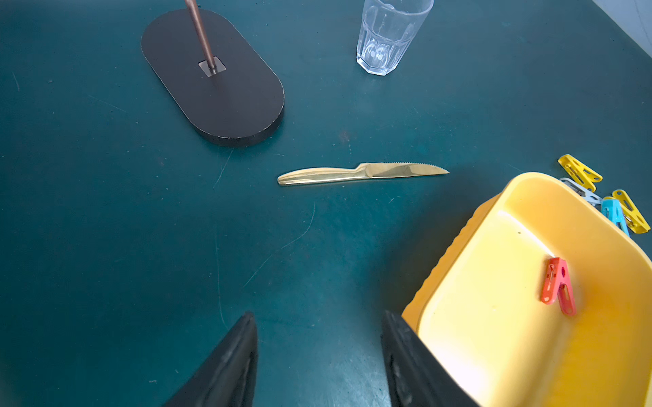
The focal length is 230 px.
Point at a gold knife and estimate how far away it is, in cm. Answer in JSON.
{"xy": [370, 170], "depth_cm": 28.1}
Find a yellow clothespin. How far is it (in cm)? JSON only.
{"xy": [580, 173], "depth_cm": 31.0}
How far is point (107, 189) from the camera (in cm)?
23.4
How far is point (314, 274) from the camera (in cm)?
23.2
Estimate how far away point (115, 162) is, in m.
0.245
